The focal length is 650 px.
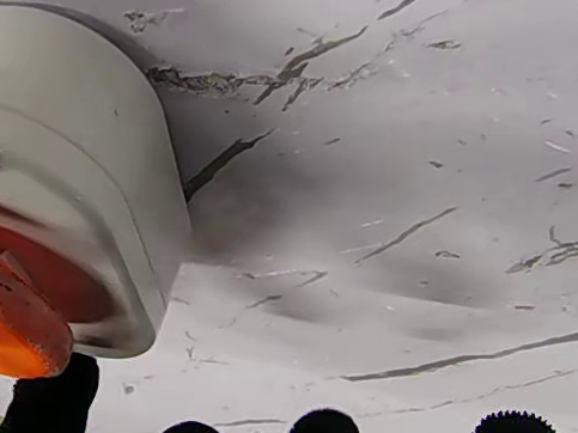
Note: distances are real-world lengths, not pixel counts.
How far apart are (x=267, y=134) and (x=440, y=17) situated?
39mm

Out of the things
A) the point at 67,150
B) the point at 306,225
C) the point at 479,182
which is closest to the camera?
the point at 67,150

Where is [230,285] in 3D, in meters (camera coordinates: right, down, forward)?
(-0.017, 0.019, 0.184)

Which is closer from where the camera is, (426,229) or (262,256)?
(426,229)

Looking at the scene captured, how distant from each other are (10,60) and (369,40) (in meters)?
0.058

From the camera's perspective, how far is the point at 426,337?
0.603 feet

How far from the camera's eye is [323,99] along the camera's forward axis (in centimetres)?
11.9

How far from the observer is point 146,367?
259 mm

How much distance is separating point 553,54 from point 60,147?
73 mm

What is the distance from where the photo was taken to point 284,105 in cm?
12.2

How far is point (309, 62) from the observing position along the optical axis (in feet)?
0.371

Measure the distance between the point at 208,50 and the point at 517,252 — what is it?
75 mm

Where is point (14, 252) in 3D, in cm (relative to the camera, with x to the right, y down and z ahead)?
(-4.9, 0.7, 11.1)

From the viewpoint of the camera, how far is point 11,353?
0.111 m

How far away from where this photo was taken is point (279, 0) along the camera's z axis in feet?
0.340

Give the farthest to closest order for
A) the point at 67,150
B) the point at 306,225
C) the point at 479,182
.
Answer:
the point at 306,225, the point at 479,182, the point at 67,150

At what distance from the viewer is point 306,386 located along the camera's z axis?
233 mm

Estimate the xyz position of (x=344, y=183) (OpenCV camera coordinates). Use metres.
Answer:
(0.010, -0.006, 0.137)

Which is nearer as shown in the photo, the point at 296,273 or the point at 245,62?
the point at 245,62

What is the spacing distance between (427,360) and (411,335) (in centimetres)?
1.5

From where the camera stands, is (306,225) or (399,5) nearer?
(399,5)

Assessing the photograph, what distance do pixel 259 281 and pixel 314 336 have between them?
30mm

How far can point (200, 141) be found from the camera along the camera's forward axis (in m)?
0.135
